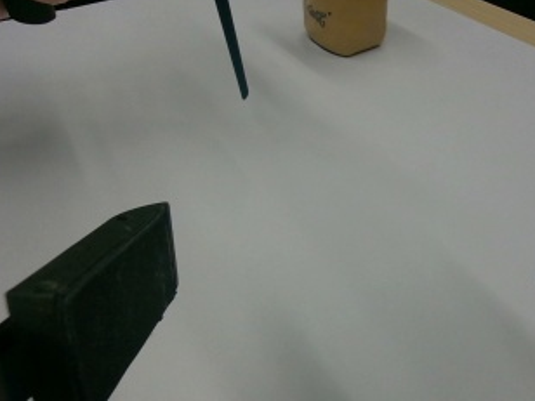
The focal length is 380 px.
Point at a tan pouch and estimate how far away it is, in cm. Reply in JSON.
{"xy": [344, 6], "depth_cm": 32.1}
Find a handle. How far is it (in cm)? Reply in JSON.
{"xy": [32, 13], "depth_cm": 23.0}
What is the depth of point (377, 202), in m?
0.231
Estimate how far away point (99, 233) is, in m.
0.074
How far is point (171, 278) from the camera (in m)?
0.087
